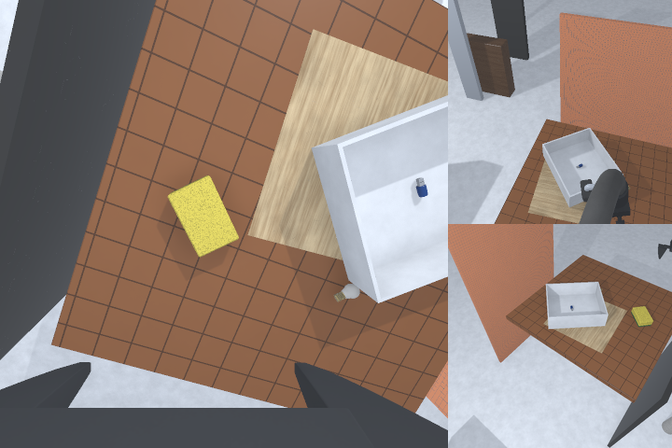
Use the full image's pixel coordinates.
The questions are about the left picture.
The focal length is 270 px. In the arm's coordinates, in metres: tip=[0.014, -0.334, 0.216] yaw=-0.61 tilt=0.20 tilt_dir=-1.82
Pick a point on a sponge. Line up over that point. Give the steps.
Sponge: at (203, 216)
Going straight down, the gripper lands at: (197, 221)
Error right in the image ≈ 0.007 m
Error up in the image ≈ 0.009 m
Image right, in the arm's axes = (cos(yaw), sin(yaw)) = (cos(-0.61), sin(-0.61)) = (0.820, -0.573)
Image up, in the arm's axes = (-sin(yaw), cos(yaw)) = (0.573, 0.820)
Move = error right × image right + error up × image up = 0.007 × (0.820, -0.573) + 0.009 × (0.573, 0.820) = (0.011, 0.003) m
Goal = tip + move = (0.014, -0.334) + (0.011, 0.003) = (0.025, -0.331) m
Length of the move = √(0.011² + 0.003²) = 0.011 m
Lined up to begin with (within 0.02 m)? 0.011 < 0.02, so yes
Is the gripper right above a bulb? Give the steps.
Bulb: at (347, 292)
Going straight down, the gripper lands at: (197, 221)
Error right in the image ≈ 0.249 m
Error up in the image ≈ -0.127 m
Image right, in the arm's axes = (cos(yaw), sin(yaw)) = (cos(-0.61), sin(-0.61)) = (0.820, -0.573)
Image up, in the arm's axes = (-sin(yaw), cos(yaw)) = (0.573, 0.820)
Move = error right × image right + error up × image up = 0.249 × (0.820, -0.573) + (-0.127) × (0.573, 0.820) = (0.131, -0.247) m
Goal = tip + move = (0.014, -0.334) + (0.131, -0.247) = (0.145, -0.581) m
Length of the move = √(0.131² + (-0.247)²) = 0.280 m
Lined up (within 0.02 m)? 0.280 ≥ 0.02, so no
